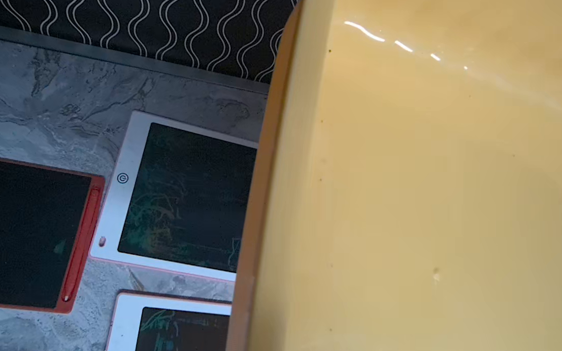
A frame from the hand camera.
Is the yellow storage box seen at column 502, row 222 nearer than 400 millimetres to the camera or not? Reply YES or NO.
YES.
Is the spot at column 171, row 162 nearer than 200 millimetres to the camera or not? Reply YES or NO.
NO.
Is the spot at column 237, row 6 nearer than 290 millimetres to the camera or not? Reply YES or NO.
NO.
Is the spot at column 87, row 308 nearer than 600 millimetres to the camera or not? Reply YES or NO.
YES.
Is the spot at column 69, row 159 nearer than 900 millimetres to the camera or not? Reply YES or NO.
YES.
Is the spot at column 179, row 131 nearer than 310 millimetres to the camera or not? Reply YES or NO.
NO.
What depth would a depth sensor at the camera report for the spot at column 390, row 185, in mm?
156 millimetres.
